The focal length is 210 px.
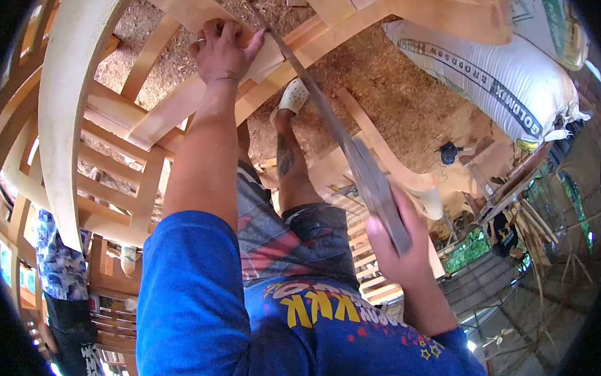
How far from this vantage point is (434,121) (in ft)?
3.995

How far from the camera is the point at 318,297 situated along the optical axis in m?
0.233

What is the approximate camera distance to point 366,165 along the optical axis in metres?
0.209

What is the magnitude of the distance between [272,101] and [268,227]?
2.159 feet

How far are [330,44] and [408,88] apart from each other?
835mm

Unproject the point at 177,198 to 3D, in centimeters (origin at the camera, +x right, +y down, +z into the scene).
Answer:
(-13.0, 1.3, 19.0)

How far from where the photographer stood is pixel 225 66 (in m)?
0.301

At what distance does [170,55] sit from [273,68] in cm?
54.7

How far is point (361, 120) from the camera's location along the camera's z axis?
0.755 metres

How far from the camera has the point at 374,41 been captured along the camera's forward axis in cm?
70.7

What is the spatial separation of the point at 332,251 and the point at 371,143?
43.1cm

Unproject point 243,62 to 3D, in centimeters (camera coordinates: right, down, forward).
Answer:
(-10.4, -22.4, 31.4)

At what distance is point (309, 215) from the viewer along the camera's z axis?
0.570 metres

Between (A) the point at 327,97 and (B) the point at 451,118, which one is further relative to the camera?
(B) the point at 451,118

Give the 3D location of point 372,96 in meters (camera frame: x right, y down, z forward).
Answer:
(0.375, -0.478, 0.961)

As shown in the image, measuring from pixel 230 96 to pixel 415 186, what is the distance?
54.7 cm

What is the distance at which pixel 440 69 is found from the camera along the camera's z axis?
0.593m

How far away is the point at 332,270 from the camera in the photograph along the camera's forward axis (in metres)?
0.459

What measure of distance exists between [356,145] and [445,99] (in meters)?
1.359
